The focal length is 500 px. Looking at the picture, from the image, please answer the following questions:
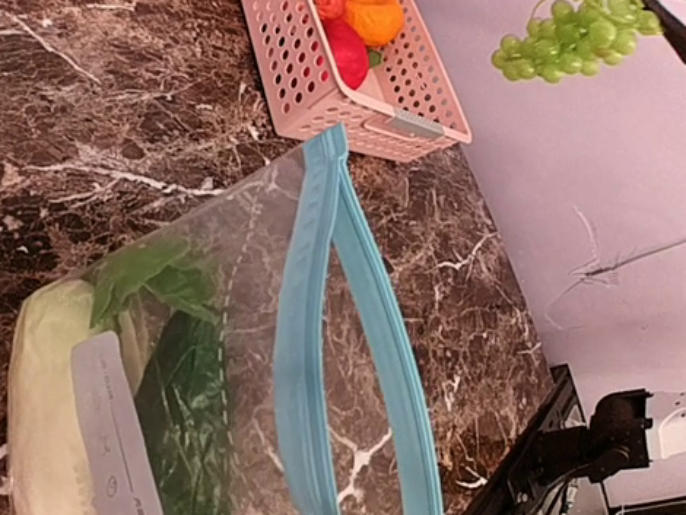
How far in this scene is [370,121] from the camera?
0.409 m

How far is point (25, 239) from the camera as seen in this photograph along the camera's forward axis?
0.231 metres

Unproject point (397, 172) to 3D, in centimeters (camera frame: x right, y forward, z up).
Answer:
(5.8, 53.1, 9.1)

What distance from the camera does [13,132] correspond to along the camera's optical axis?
0.794 ft

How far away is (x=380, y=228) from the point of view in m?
0.469

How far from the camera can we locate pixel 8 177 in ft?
0.762

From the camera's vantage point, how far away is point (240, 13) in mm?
434

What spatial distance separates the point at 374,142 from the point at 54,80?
28.5 centimetres

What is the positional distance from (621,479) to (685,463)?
115 mm

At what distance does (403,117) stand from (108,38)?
0.239 metres

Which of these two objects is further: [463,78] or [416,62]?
[463,78]

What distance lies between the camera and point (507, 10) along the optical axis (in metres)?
0.681

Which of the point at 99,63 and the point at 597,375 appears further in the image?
the point at 597,375

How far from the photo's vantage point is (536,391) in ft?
1.993

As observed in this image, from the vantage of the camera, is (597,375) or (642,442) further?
(597,375)

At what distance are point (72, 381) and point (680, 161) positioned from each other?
0.719 meters

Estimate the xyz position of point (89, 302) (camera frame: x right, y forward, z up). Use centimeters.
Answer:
(-10.3, 18.6, -1.7)

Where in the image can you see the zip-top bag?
[232, 377]
